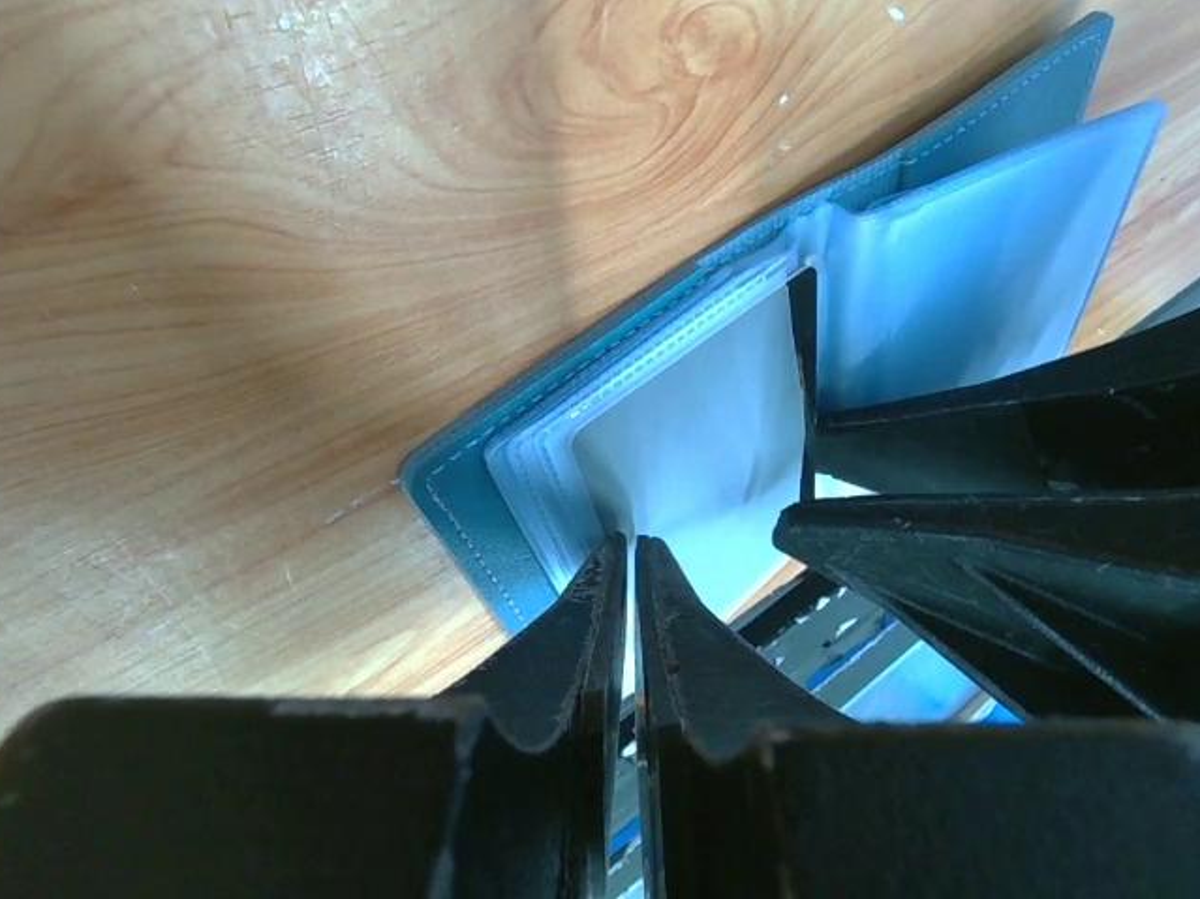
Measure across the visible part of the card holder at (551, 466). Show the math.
True span: about 14.7 cm
Opposite edges: (479, 587), (1153, 126)
Span in the image = sqrt((1153 - 479)^2 + (587 - 126)^2) = 817 px
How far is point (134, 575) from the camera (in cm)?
10.1
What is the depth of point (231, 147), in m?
0.079
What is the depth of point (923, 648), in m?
0.412
